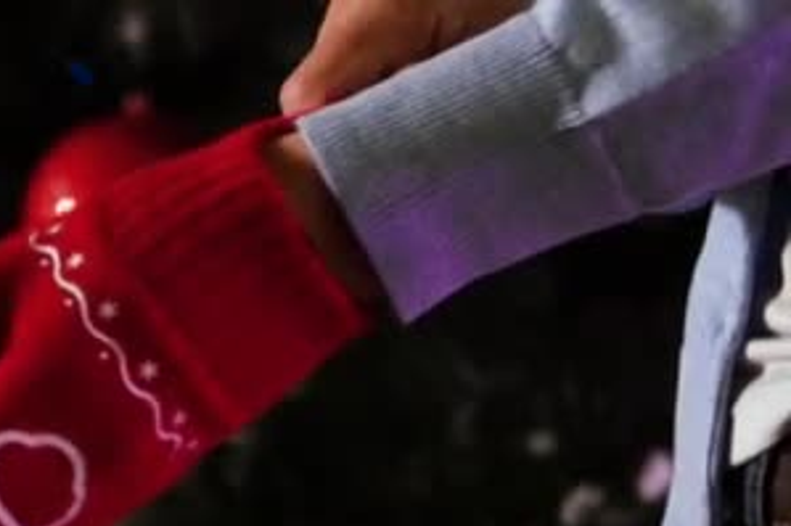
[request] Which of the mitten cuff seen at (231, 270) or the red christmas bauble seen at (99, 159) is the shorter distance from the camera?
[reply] the mitten cuff
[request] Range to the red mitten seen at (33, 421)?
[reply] 1030 mm
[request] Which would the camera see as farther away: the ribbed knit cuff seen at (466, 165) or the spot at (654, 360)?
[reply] the spot at (654, 360)
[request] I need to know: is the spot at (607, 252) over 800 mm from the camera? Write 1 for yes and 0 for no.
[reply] 1
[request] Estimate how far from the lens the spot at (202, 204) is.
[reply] 1027 mm
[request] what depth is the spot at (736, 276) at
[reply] 1124 mm
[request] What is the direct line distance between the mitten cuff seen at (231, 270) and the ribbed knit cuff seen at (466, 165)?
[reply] 78 mm
